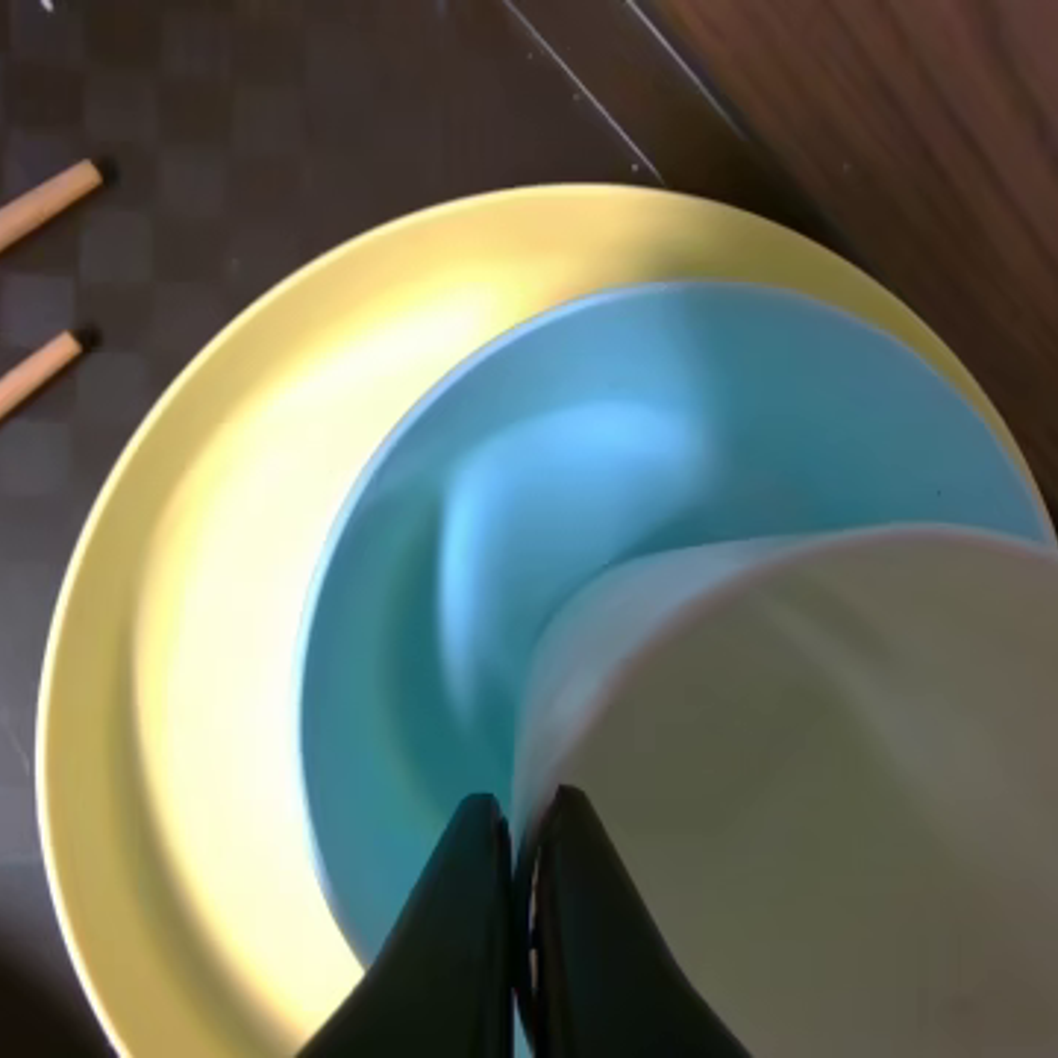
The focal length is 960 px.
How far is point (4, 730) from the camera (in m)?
0.158
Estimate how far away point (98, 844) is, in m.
0.149
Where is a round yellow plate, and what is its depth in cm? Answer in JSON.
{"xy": [216, 968], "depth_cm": 16.0}
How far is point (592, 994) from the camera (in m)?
0.057
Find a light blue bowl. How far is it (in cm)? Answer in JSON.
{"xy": [695, 412], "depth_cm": 16.4}
